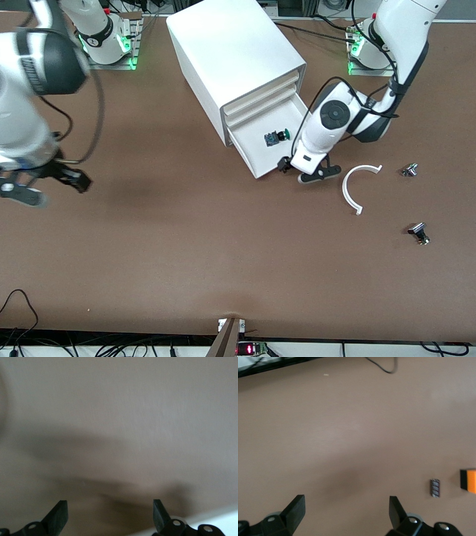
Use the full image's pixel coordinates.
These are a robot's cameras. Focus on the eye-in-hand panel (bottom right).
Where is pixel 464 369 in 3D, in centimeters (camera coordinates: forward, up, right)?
(55.4, 30.2, 41.5)

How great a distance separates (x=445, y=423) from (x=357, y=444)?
0.35 m

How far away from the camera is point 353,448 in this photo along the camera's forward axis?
499 millimetres

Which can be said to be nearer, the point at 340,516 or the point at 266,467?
the point at 266,467

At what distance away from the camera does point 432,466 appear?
1.778 ft

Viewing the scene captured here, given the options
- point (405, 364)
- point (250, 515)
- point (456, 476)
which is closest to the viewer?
point (250, 515)

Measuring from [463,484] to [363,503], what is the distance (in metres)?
0.39

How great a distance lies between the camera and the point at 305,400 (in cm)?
47.5

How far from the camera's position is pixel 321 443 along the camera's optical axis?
0.48 meters

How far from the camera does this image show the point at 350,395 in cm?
49.5

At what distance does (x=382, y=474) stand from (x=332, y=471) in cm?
17.5

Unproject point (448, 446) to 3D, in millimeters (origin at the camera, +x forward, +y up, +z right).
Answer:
(549, 3, 348)

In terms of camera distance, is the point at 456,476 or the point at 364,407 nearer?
the point at 364,407

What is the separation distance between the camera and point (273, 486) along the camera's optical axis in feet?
1.53

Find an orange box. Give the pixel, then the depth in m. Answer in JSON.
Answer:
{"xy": [468, 479], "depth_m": 0.523}

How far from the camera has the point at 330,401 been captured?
486mm

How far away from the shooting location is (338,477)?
0.49 metres

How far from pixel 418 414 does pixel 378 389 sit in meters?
0.18
